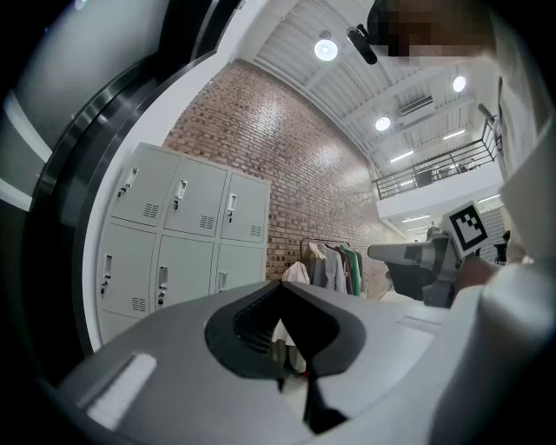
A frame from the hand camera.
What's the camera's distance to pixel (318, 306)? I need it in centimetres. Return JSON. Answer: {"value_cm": 6.5}
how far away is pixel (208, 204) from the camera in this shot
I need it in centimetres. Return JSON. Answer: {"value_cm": 69.0}
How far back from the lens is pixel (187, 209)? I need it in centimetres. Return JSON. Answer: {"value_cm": 61.2}
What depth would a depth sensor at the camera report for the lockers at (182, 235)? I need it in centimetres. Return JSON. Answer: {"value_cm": 57.2}
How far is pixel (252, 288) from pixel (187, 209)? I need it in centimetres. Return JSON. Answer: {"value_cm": 71.5}
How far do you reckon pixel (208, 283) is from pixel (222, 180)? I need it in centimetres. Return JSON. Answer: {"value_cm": 60.9}
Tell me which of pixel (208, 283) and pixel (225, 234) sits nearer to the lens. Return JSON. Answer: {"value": "pixel (208, 283)"}
